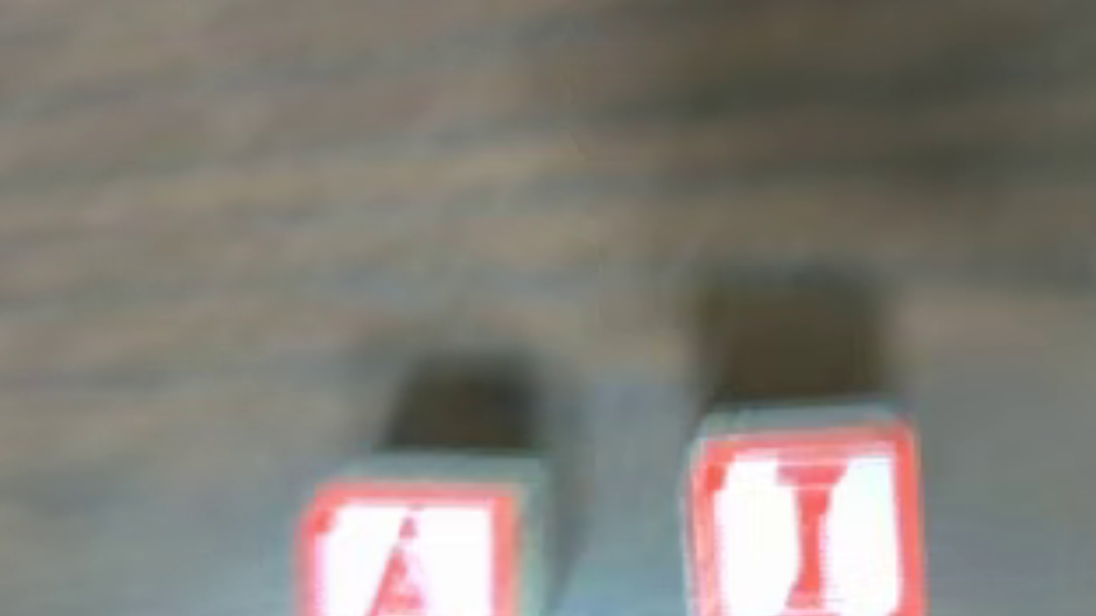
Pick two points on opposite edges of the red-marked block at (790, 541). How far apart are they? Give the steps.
True size ≈ 3.1 cm
Opposite edges: (688, 545), (919, 537)
Apparent size = sqrt((919 - 688)^2 + (545 - 537)^2) = 231 px
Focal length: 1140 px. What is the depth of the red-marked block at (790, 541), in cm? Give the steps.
Distance from the camera = focal length * true size / apparent size = 1140 * 3.1 / 231 = 15.3 cm
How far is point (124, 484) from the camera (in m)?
0.196
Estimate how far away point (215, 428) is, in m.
0.193
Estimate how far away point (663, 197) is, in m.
0.182
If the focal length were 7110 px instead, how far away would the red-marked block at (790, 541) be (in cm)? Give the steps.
Distance from the camera = focal length * true size / apparent size = 7110 * 3.1 / 231 = 95.4 cm
